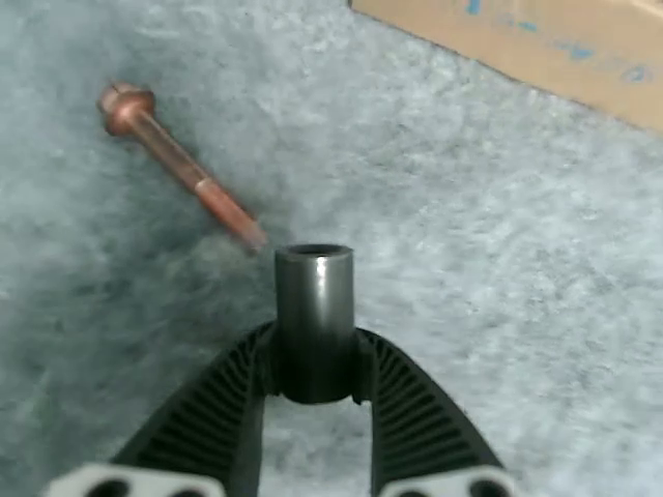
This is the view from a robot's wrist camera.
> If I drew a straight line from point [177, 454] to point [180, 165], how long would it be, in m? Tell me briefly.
My estimate is 0.10 m.
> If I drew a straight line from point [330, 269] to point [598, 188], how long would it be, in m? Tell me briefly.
My estimate is 0.14 m.
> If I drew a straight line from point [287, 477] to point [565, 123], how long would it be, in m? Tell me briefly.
My estimate is 0.17 m.
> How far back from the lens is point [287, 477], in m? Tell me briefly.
About 0.14 m from the camera.
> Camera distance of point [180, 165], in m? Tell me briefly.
I'd say 0.16 m.
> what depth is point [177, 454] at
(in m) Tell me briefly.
Point [177, 454] sits about 0.08 m away.
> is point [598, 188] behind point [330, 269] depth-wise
Yes.
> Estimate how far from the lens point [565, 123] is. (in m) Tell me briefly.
It's 0.20 m away.
